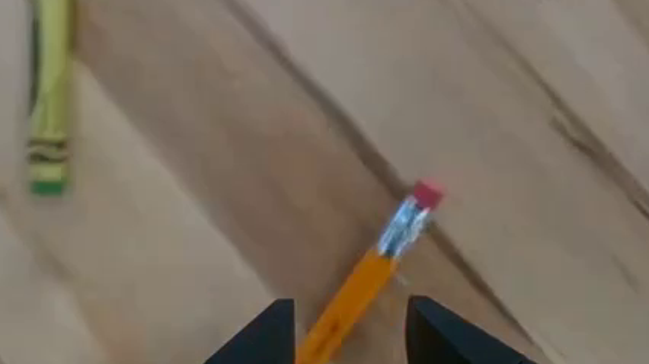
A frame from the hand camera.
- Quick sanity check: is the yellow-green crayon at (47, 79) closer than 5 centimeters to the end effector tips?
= No.
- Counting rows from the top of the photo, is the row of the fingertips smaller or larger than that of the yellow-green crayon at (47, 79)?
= Larger.
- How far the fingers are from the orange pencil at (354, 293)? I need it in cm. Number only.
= 1.4
